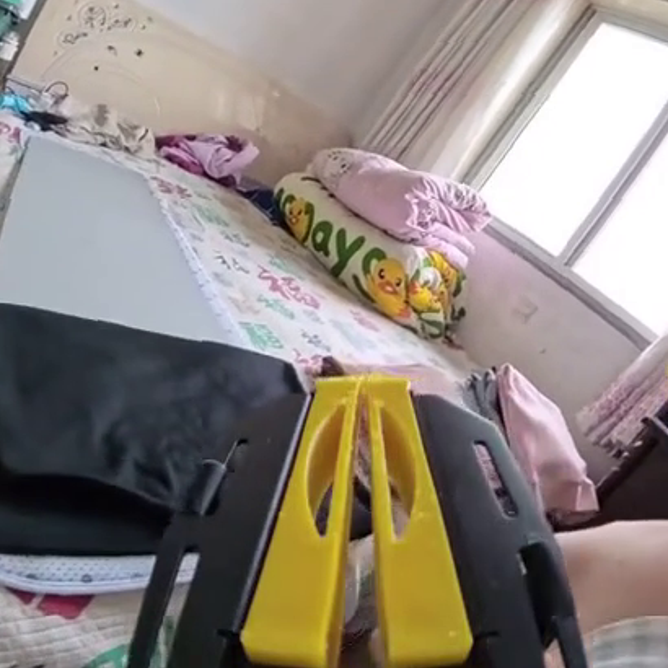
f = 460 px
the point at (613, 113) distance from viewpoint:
244 cm
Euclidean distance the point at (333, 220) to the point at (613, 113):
198 cm
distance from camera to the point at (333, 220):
233 cm
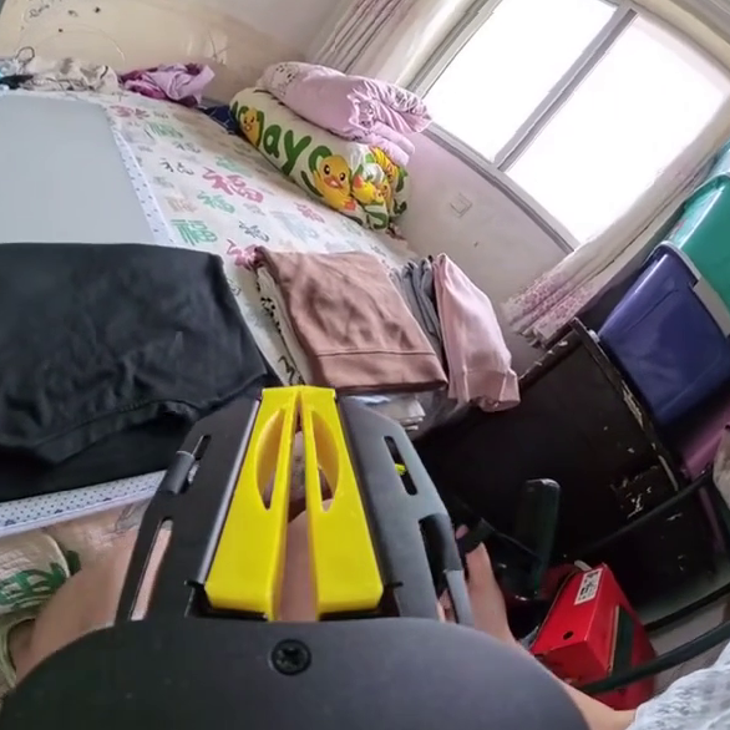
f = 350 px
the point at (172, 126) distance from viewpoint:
138 cm
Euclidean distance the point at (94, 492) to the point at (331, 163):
171 cm
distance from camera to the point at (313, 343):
72 cm
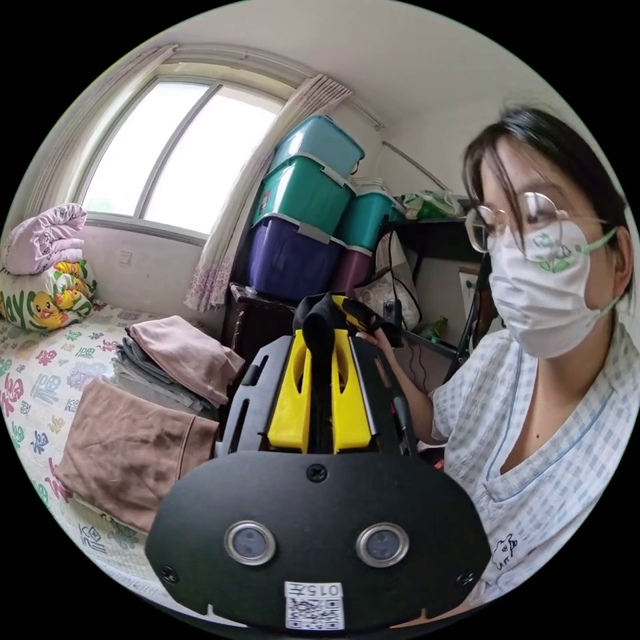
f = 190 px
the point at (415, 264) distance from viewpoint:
137 cm
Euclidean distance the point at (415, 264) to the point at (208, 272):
161 cm
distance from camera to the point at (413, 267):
138 cm
